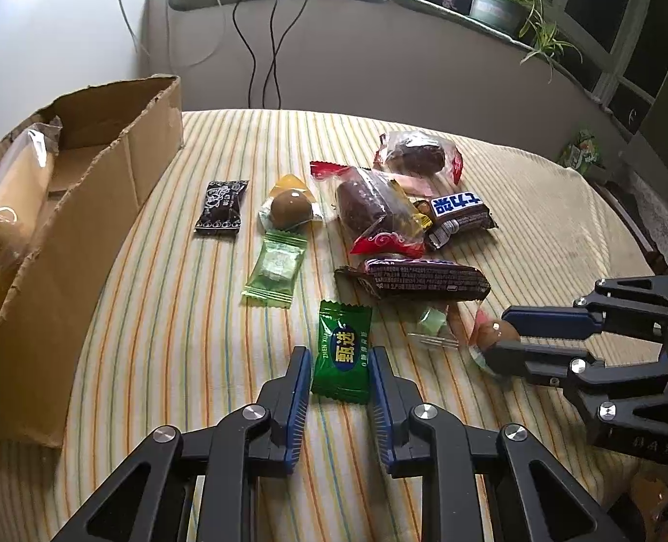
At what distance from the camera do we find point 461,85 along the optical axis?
558 millimetres

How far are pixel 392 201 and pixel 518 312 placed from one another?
95 millimetres

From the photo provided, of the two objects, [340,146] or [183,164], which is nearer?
[183,164]

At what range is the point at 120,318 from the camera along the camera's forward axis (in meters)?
0.12

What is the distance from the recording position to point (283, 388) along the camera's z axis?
0.307 feet

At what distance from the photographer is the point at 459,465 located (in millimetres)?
55

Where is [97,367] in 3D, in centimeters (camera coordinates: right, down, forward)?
(-11.0, 4.4, 10.2)

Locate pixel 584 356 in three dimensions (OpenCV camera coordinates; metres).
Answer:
(0.109, 0.037, 0.093)

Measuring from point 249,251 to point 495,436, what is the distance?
0.15 metres

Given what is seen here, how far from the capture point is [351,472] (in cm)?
9.9

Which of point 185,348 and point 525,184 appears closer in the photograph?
point 185,348

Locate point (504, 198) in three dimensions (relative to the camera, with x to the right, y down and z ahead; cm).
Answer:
(17.2, -7.4, 26.1)

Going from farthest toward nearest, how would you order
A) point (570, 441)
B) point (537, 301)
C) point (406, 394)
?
point (537, 301) > point (570, 441) > point (406, 394)

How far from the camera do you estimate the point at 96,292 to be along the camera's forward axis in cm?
12.0

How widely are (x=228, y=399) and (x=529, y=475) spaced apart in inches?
4.30

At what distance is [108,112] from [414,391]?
31.3 centimetres

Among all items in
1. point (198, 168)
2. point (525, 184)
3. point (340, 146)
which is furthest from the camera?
point (525, 184)

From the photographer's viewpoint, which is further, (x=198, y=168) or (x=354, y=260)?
(x=198, y=168)

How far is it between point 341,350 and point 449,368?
5.7 centimetres

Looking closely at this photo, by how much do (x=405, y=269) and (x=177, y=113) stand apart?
0.674 feet

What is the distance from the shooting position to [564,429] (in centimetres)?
11.9

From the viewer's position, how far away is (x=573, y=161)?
0.71m

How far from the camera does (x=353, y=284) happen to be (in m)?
0.16
